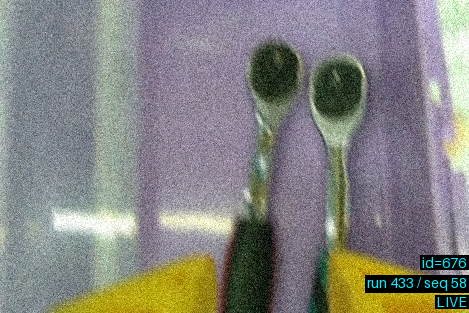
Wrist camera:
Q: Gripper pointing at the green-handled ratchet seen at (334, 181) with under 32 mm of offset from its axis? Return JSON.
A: {"result": false}
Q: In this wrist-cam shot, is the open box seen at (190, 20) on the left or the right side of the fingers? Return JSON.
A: {"result": "left"}
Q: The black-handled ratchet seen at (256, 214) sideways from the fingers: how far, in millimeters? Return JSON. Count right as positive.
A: {"right_mm": -6}
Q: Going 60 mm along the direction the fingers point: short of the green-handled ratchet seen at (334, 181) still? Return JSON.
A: {"result": true}
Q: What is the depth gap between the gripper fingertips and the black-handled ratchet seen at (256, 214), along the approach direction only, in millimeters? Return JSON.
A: {"result_mm": 87}
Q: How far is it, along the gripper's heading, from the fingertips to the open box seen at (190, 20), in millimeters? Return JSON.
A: {"result_mm": 152}
